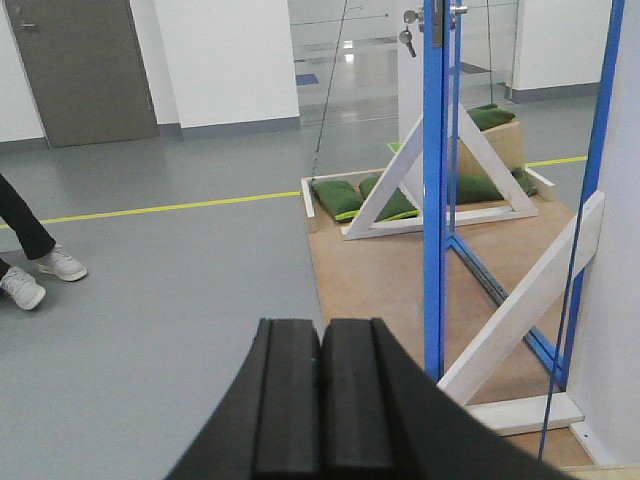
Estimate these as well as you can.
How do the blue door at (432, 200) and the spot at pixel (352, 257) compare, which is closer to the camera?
the blue door at (432, 200)
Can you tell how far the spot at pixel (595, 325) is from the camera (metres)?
1.079 metres
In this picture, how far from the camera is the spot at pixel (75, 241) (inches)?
99.2 inches
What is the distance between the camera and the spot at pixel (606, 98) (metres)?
0.914 metres
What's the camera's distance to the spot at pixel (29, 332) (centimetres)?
182.2 centimetres
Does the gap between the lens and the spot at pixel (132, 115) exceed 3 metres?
yep
